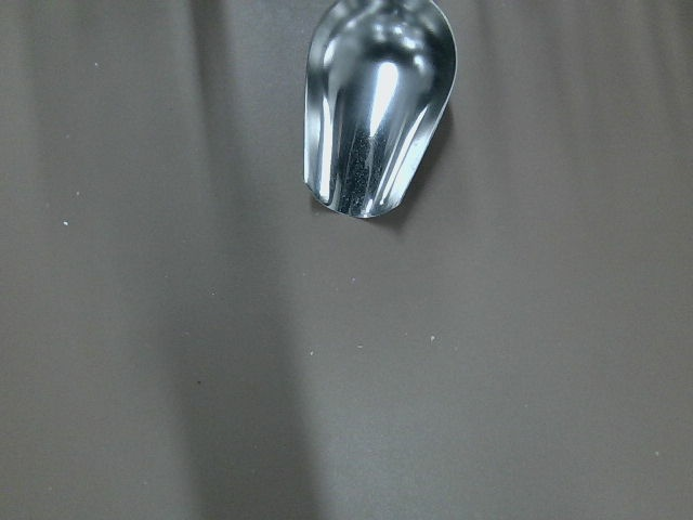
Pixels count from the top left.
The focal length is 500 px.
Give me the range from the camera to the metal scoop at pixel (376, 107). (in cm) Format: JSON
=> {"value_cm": 33.3}
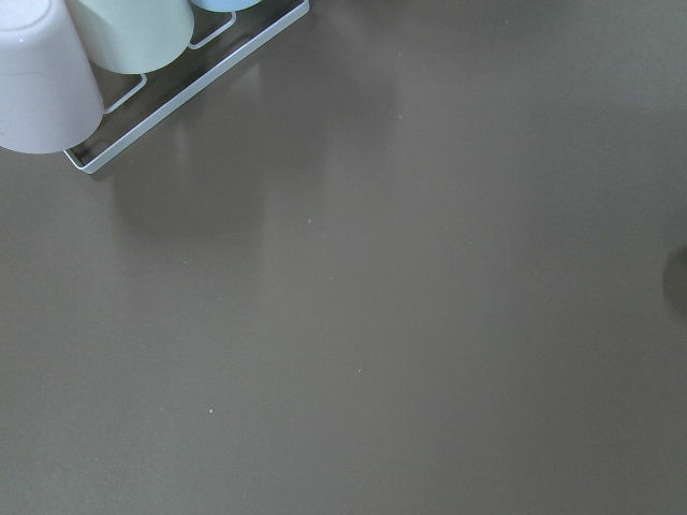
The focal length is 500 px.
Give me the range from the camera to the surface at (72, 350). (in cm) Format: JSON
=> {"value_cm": 38.9}
